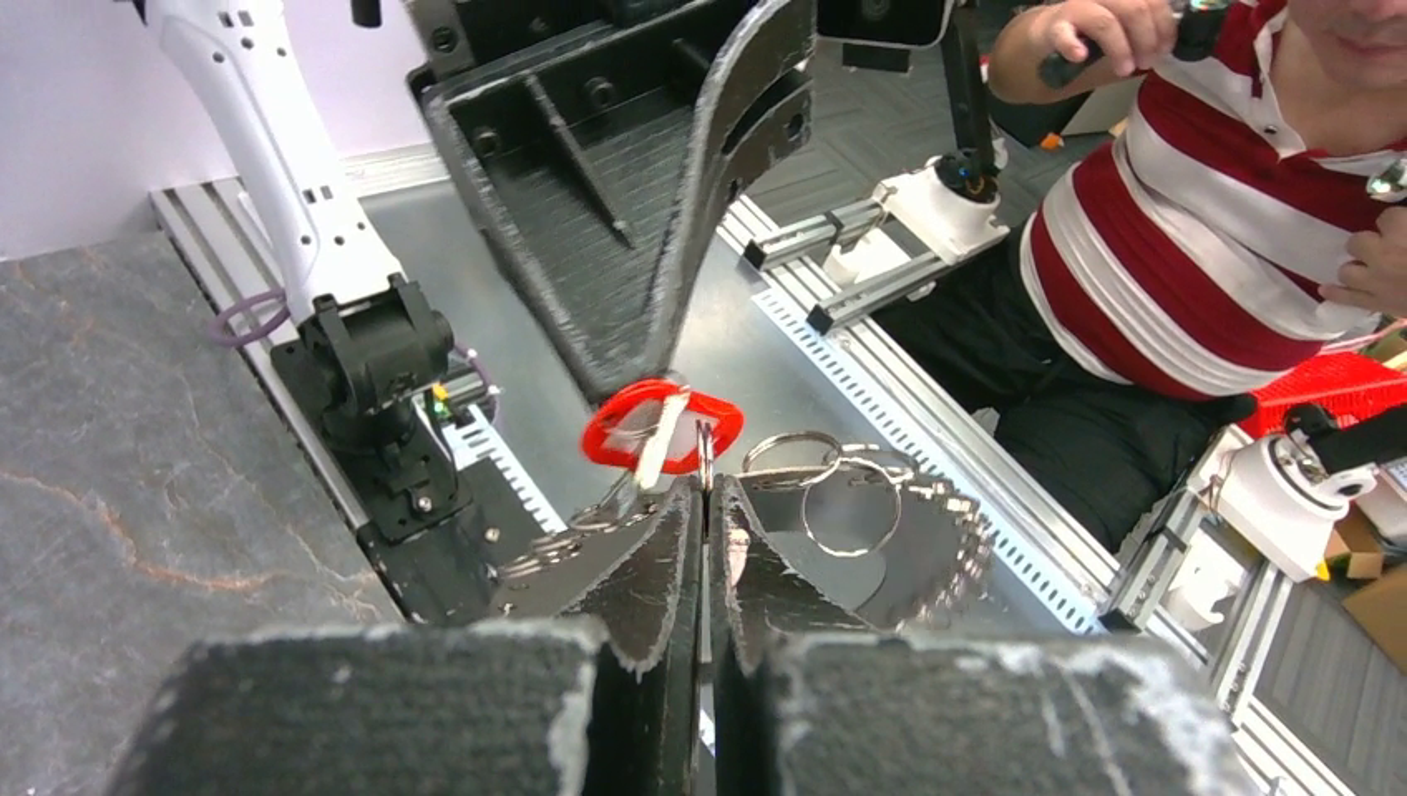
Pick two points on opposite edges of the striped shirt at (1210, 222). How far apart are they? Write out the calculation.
Physical span ≈ 33.2 cm
Edges: (1131, 117), (1310, 356)
Span in pixels = √((1310 − 1131)² + (356 − 117)²) = 299 px
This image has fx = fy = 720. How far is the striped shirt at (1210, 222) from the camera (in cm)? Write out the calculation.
Depth = focal length × physical span / span in pixels = 720 × 33.2 / 299 = 79.9 cm
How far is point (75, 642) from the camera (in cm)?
41.8
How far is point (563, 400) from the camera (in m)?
0.637
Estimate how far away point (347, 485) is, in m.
0.525
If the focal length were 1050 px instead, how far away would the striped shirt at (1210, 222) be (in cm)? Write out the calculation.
Depth = focal length × physical span / span in pixels = 1050 × 33.2 / 299 = 116.6 cm
